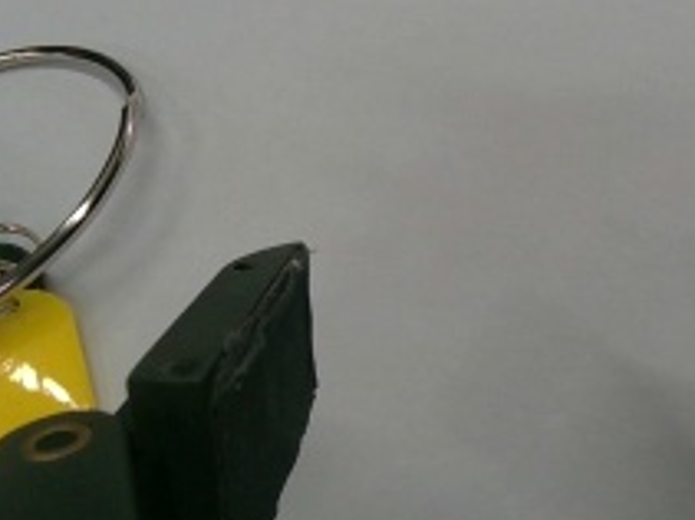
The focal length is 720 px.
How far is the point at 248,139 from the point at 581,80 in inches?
3.11

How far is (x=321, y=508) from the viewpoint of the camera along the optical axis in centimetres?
12.9

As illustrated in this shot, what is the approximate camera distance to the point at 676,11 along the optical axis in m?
0.16

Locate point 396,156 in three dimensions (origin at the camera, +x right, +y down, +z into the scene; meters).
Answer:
(0.012, -0.023, 0.161)

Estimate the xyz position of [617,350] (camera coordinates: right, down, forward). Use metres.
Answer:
(0.050, 0.017, 0.127)

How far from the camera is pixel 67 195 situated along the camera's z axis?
0.589 feet

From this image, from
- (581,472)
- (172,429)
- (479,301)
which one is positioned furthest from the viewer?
(479,301)

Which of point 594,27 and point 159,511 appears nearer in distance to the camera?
point 159,511

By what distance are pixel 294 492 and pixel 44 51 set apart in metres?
0.14

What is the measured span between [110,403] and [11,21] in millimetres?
126

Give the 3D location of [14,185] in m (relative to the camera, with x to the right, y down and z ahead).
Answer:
(-0.078, -0.018, 0.185)

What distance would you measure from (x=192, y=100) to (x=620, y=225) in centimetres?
10.9

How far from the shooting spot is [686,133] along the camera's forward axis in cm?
14.4

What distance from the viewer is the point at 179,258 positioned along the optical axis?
0.16 metres

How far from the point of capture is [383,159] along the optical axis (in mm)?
161

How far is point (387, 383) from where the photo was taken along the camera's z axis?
0.448ft

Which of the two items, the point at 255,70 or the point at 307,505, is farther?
the point at 255,70

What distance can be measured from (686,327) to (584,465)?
0.106ft

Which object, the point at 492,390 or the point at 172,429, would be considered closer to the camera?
the point at 172,429

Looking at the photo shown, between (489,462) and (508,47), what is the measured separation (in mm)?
98

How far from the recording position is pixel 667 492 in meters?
0.11

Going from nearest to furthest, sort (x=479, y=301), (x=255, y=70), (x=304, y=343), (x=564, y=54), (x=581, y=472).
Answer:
1. (x=304, y=343)
2. (x=581, y=472)
3. (x=479, y=301)
4. (x=564, y=54)
5. (x=255, y=70)

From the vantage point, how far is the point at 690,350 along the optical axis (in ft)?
0.41
